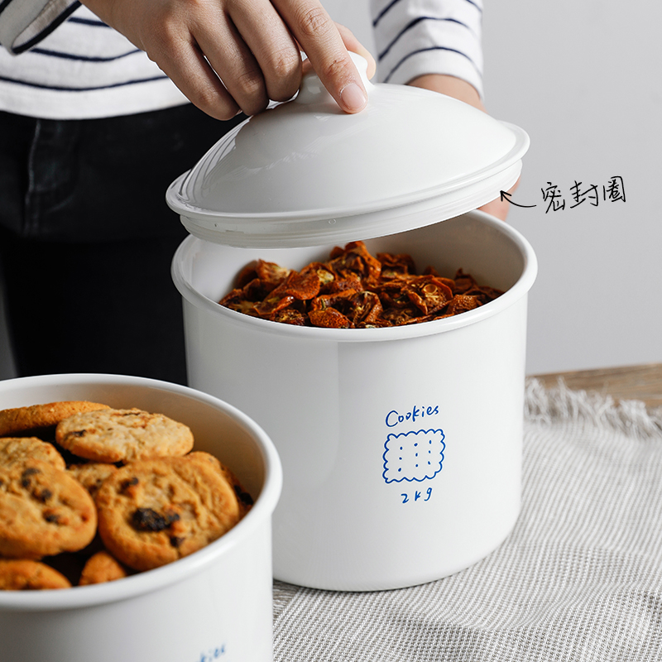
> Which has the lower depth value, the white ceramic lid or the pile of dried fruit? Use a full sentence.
In the depth comparison of the white ceramic lid and the pile of dried fruit, the closer one is the white ceramic lid.
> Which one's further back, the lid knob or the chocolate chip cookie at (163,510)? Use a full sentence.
Of the lid knob and the chocolate chip cookie at (163,510), the one sitting further away is the lid knob.
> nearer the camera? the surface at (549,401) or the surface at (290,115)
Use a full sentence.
From the camera's viewpoint, the closer of the surface at (549,401) and the surface at (290,115) is the surface at (290,115).
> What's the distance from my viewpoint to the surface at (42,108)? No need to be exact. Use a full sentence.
The camera is separated from the surface at (42,108) by 75 cm.
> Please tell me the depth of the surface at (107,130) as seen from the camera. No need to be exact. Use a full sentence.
The distance from the camera to the surface at (107,130) comes out to 78 cm.
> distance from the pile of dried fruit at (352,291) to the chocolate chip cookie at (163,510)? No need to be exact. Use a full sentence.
The pile of dried fruit at (352,291) and the chocolate chip cookie at (163,510) are 21 cm apart.
